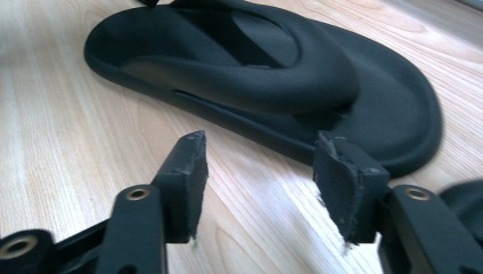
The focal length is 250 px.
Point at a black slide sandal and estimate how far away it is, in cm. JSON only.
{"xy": [279, 75], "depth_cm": 10.5}
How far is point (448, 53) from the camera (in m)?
0.187
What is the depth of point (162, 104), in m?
0.205
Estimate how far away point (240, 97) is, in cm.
11.5
